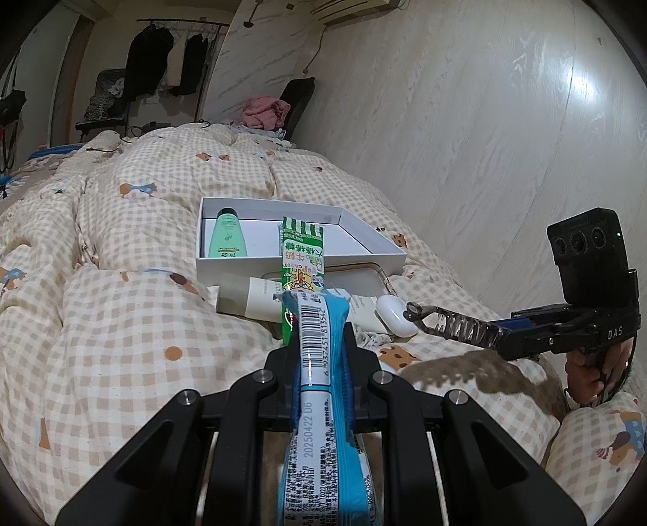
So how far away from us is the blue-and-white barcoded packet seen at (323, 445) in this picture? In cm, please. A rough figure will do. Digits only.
7

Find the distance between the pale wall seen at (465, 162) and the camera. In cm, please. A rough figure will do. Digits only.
64

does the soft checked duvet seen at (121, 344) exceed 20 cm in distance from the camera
nope

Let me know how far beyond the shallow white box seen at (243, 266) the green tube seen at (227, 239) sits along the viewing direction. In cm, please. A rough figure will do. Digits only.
6

